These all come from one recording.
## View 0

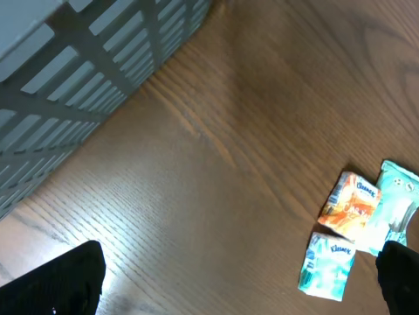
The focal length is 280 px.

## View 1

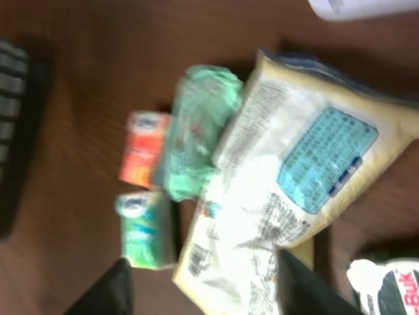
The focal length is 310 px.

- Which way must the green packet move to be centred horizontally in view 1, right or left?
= right
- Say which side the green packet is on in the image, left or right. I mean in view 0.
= right
